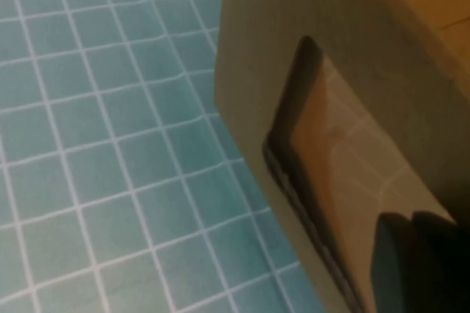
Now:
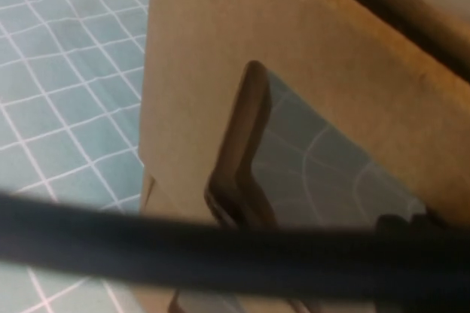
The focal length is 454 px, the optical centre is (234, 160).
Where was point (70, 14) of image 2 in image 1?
out of view
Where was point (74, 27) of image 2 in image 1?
out of view
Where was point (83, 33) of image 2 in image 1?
out of view
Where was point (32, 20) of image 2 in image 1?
out of view
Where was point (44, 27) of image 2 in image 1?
out of view
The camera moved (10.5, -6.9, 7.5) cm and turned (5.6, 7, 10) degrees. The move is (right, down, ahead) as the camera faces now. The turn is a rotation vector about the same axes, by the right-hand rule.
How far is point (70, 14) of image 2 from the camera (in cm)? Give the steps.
Match in image 1: out of view, so can't triangulate
Estimated depth ≈ 54.5 cm
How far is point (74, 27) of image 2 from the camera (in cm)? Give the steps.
Match in image 1: out of view, so can't triangulate
Estimated depth ≈ 53.2 cm
